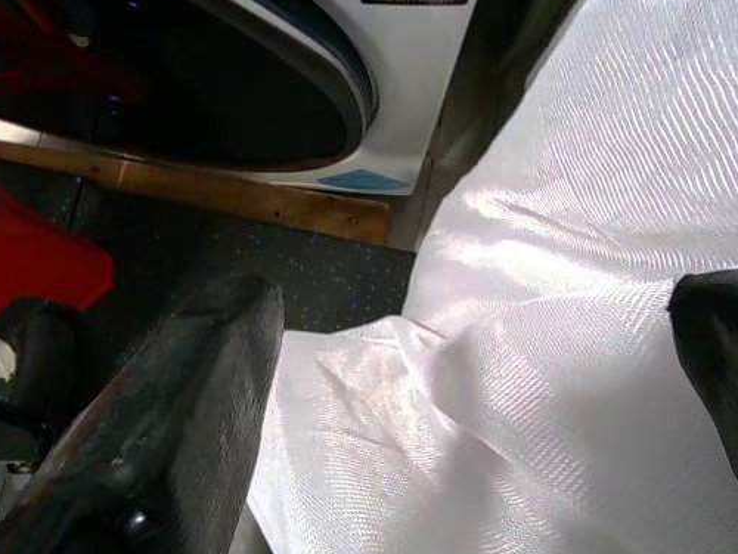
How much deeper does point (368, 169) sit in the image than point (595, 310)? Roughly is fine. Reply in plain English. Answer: Point (368, 169) is farther by 48 cm.
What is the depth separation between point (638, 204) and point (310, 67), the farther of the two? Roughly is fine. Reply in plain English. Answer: It's 17 cm farther away.
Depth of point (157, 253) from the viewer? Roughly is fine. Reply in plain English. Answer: 70 cm from the camera.
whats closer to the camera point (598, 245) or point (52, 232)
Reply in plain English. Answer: Point (598, 245) is nearer the lens.
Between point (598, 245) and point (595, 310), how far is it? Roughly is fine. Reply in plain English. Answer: Best guess: 3 cm.
